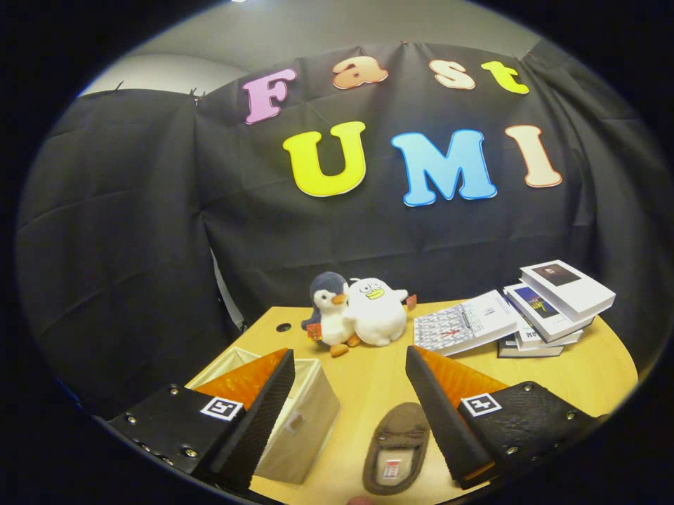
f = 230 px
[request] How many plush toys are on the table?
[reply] Two plush toys
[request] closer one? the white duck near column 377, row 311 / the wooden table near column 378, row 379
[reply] wooden table
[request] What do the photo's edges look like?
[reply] Dark, with a rounded fisheye border
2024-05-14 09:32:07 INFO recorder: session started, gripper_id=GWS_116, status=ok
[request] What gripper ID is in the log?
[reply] The gripper ID in the log is GWS_116.
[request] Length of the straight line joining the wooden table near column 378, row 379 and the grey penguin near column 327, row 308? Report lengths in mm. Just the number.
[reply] 232
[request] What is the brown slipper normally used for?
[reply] It is worn on the foot, usually indoors, for warmth and comfort.
